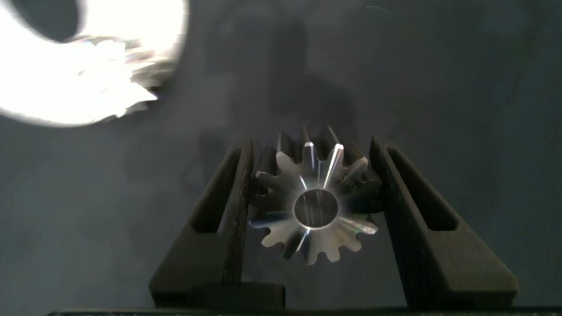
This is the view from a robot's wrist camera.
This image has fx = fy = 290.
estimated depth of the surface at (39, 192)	20.2 cm
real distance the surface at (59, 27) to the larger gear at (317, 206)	17.8 cm
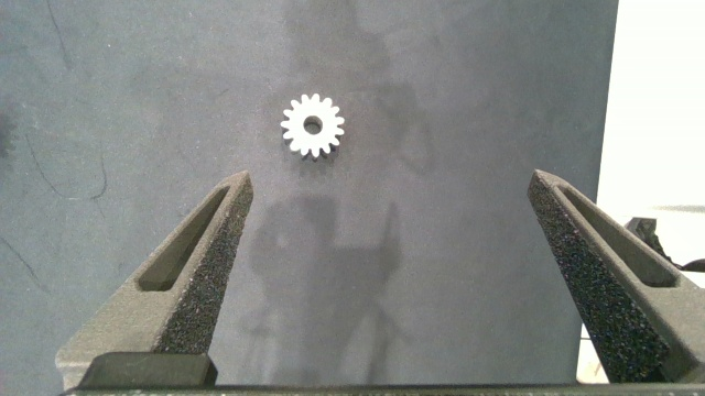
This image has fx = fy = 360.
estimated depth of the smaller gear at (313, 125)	31.1 cm
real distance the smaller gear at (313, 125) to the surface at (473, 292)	21.7 cm
